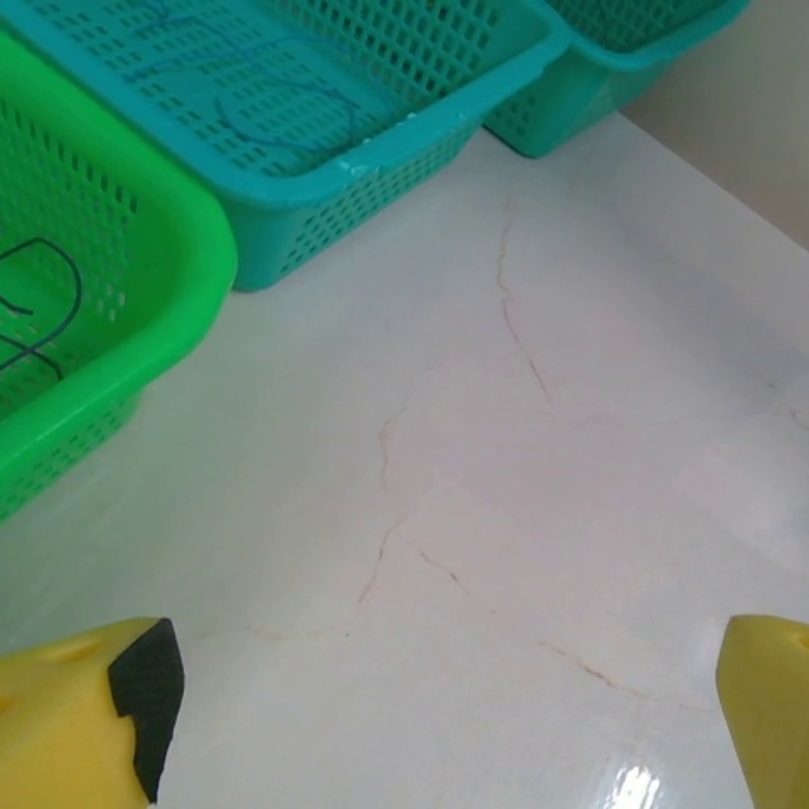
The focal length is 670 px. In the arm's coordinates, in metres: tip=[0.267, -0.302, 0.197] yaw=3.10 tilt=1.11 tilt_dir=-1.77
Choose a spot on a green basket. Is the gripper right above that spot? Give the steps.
Green basket: at (68, 177)
Where the gripper would land: (292, 794)
Error right in the image ≈ -0.122 m
Error up in the image ≈ 0.196 m
Image right, in the arm's axes = (cos(yaw), sin(yaw)) = (cos(3.10), sin(3.10)) = (-0.999, 0.042)
Image up, in the arm's axes = (-sin(yaw), cos(yaw)) = (-0.042, -0.999)
Move = error right · image right + error up · image up = -0.122 · (-0.999, 0.042) + 0.196 · (-0.042, -0.999) = (0.114, -0.201) m
New position = tip + move = (0.267, -0.302) + (0.114, -0.201) = (0.381, -0.503) m
Length of the move = √(0.114² + (-0.201)²) = 0.231 m
Lined up (within 0.02 m)? 0.231 ≥ 0.02, so no
